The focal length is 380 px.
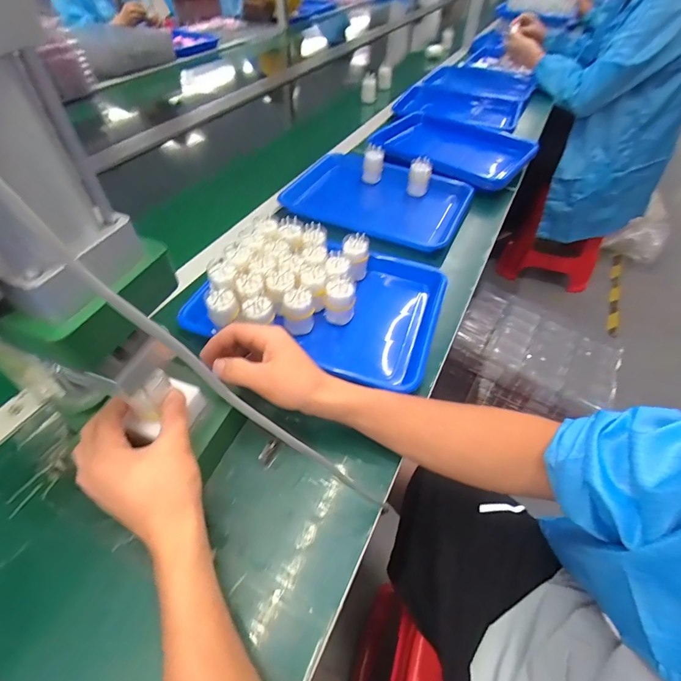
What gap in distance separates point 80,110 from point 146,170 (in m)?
0.670

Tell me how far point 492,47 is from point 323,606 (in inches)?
73.46

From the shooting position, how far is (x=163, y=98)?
5.504ft

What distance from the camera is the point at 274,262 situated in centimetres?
53.8

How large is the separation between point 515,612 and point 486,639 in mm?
43

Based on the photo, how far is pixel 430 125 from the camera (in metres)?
1.012

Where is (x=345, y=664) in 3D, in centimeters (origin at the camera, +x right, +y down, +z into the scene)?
(1.0, 74.0, 87.8)

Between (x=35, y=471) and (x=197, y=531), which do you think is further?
(x=35, y=471)

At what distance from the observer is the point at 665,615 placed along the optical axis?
0.258 metres

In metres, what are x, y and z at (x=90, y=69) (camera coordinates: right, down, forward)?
(-0.797, -0.863, 1.224)

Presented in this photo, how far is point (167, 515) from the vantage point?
0.984 feet

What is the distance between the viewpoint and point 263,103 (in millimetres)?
2185

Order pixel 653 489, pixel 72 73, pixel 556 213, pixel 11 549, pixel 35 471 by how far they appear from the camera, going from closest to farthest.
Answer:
pixel 653 489 < pixel 11 549 < pixel 35 471 < pixel 72 73 < pixel 556 213

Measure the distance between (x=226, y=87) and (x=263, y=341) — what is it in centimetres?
210.8

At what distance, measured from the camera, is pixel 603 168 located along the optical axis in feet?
4.482

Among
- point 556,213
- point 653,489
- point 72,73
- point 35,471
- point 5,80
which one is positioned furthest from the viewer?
point 556,213

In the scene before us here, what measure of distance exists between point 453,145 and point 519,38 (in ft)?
2.480

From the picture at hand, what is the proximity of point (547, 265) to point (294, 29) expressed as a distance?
1961 millimetres

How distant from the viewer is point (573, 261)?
1.807 m

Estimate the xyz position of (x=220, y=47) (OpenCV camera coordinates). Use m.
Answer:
(-0.537, -1.308, 1.719)

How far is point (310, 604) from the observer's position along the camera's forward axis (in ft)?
1.084

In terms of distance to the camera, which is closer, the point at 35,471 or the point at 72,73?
the point at 35,471
